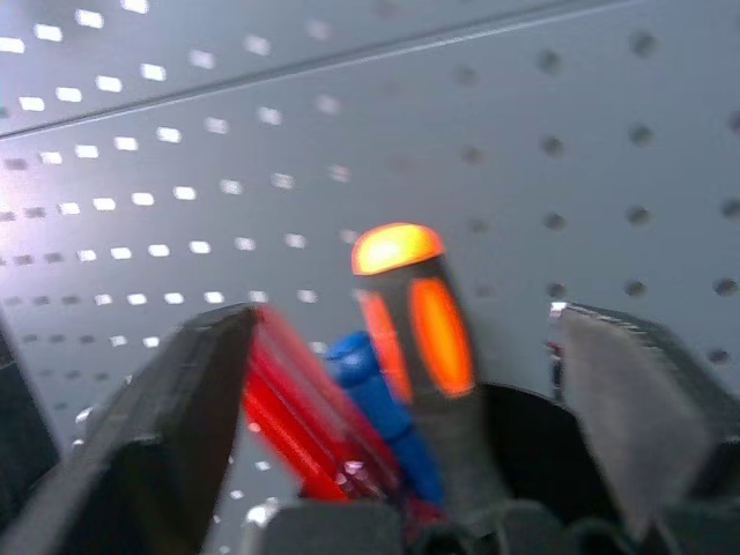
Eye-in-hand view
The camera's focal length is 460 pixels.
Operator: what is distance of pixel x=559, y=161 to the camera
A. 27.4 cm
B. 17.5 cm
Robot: B
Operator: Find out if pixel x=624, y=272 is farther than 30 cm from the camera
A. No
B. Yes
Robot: A
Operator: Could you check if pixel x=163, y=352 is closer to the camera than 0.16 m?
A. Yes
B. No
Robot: A
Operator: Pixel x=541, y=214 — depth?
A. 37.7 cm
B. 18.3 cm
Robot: B
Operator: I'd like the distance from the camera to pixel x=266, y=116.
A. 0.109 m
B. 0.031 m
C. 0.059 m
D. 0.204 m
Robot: D
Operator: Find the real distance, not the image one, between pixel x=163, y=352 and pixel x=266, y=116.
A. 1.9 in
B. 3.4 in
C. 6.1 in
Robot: C
